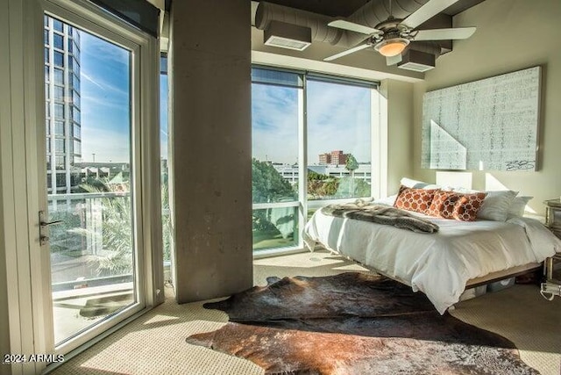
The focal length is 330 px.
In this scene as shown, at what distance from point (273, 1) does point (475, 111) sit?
2.91m

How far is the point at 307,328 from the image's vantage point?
251 centimetres

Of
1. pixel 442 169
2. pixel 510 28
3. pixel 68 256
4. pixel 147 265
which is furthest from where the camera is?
pixel 442 169

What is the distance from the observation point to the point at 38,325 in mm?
1980

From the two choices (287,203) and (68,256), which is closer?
(68,256)

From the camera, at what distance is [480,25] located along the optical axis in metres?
4.20

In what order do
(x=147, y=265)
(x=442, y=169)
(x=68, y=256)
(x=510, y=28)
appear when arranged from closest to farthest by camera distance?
(x=68, y=256) < (x=147, y=265) < (x=510, y=28) < (x=442, y=169)

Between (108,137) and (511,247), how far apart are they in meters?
3.58

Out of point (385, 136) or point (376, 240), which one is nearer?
point (376, 240)

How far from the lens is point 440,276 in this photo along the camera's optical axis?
2.56 m

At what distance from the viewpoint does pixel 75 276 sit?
2.36 meters

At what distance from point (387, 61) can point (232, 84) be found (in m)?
1.77

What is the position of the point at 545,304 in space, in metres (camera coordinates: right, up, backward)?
(2.38, -1.05, -2.93)

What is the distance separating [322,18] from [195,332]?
335cm

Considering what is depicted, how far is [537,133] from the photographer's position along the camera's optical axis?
364 centimetres

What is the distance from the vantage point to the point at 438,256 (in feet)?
8.61

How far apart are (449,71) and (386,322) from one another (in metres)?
3.74

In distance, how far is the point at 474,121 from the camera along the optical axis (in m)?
4.30

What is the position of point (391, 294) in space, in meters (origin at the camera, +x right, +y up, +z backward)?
(1.07, -1.03, -3.15)

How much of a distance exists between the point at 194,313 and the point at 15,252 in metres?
1.41

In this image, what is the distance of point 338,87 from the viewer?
4941 millimetres

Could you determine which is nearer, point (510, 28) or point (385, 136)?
point (510, 28)

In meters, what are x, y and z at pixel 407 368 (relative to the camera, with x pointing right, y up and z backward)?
(0.78, -1.11, -2.02)
